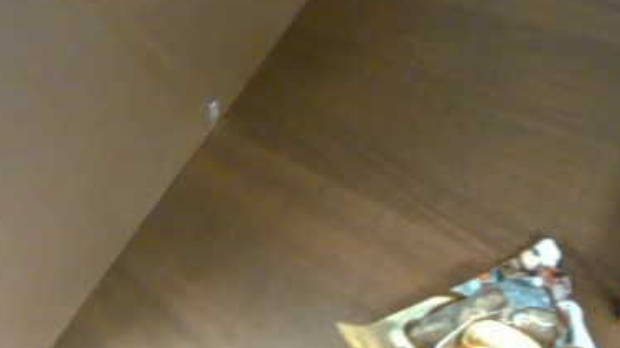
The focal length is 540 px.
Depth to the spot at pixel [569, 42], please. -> ~57.3 centimetres
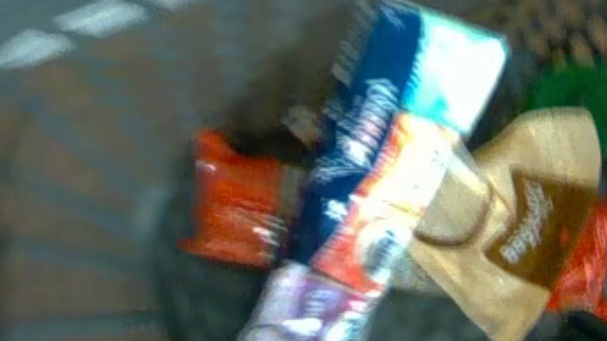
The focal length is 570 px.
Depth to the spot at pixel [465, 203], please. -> ~36.6 centimetres
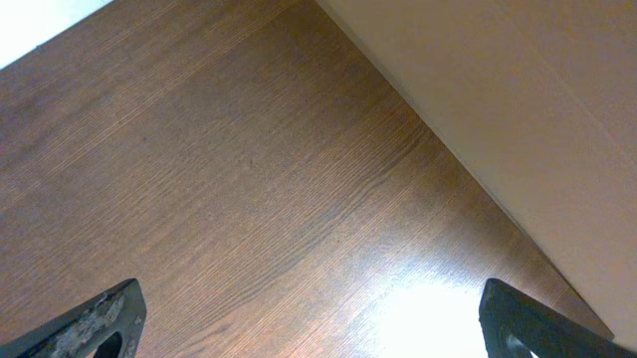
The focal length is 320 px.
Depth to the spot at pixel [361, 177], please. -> ~43.6 centimetres
